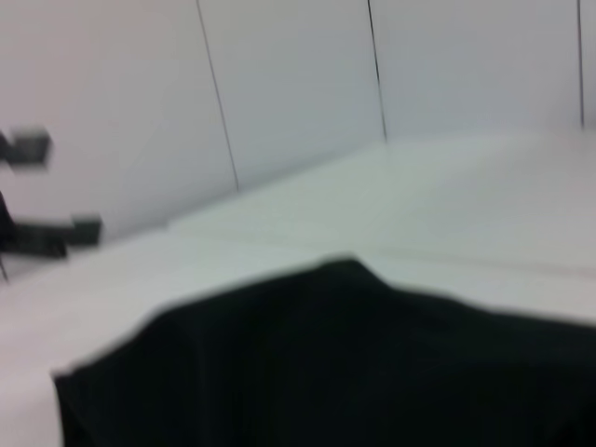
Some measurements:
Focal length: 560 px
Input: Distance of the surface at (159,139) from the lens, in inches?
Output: 34.7 in
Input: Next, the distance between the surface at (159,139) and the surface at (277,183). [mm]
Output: 196 mm
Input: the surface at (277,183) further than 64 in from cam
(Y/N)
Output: N
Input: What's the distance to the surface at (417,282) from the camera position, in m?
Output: 0.441 m
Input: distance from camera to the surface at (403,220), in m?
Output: 0.602 m
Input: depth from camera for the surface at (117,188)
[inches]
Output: 33.3 in
